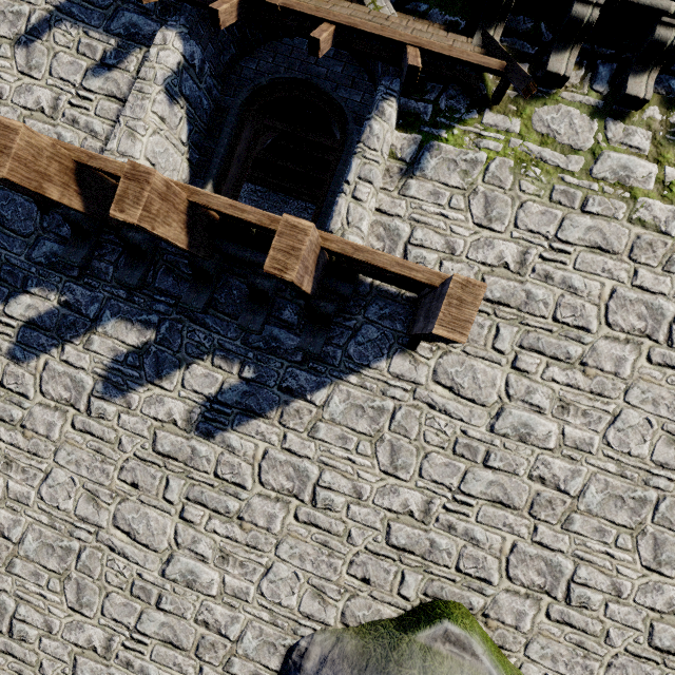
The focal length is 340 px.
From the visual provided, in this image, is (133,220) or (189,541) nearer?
(133,220)

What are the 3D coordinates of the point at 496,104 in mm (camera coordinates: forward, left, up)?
(4500, -2116, 3101)

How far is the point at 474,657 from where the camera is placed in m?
4.11

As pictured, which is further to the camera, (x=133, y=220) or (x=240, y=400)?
(x=240, y=400)

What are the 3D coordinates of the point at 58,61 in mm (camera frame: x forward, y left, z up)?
(4992, 4126, 4080)

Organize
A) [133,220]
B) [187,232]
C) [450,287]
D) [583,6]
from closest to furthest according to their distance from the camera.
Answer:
[450,287], [133,220], [187,232], [583,6]

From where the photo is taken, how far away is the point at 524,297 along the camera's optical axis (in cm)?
446

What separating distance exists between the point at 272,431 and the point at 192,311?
2.05 meters

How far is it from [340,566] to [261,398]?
2554mm

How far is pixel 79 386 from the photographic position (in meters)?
4.94

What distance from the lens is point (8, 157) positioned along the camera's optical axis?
3.09 meters

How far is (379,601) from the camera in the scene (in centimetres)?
459

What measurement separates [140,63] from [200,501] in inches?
250

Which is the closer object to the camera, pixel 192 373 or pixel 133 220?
pixel 133 220

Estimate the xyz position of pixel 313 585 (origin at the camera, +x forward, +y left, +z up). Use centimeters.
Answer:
(466, 33, -343)

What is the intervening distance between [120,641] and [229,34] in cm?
931

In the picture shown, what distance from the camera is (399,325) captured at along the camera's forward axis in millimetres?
4586

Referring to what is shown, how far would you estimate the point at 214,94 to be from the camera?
18.8 ft

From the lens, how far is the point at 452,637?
4.17 metres

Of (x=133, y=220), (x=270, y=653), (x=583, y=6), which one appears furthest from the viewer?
(x=270, y=653)

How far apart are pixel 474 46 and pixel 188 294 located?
4.94 meters

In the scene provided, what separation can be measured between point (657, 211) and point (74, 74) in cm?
833

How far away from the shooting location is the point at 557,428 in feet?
14.5
